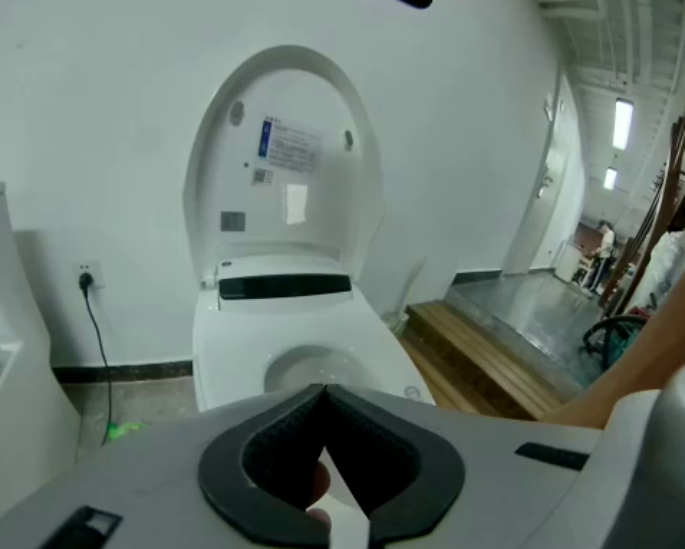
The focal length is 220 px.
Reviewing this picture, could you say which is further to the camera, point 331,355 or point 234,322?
point 331,355

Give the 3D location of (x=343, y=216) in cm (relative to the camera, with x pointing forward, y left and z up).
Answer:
(55.1, -0.5, 14.9)

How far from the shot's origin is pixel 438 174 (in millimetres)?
807

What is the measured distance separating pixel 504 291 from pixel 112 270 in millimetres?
2189

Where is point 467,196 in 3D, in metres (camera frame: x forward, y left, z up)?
(0.973, -0.610, 0.377)

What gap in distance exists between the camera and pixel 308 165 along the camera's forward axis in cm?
46.8

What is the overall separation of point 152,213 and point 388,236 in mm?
756

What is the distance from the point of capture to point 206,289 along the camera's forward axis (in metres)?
0.386

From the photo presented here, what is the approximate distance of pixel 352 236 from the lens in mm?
574

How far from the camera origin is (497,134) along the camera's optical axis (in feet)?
2.954

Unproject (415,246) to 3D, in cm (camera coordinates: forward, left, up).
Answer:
(93.8, -32.0, 12.2)

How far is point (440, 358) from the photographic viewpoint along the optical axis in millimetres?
1003

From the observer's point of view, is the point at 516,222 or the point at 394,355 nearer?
the point at 394,355

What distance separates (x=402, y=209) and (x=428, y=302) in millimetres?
666

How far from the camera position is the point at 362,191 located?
548 millimetres

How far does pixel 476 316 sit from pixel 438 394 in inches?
22.82

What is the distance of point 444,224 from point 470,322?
588mm

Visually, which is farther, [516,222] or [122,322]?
[516,222]

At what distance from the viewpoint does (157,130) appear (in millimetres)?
327

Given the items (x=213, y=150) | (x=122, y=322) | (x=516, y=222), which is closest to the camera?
(x=213, y=150)

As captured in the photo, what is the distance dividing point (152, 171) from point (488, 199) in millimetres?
1458

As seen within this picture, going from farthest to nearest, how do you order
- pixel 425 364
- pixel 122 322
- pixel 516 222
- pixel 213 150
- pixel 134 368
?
pixel 516 222 → pixel 425 364 → pixel 134 368 → pixel 122 322 → pixel 213 150

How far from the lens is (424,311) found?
1164 millimetres
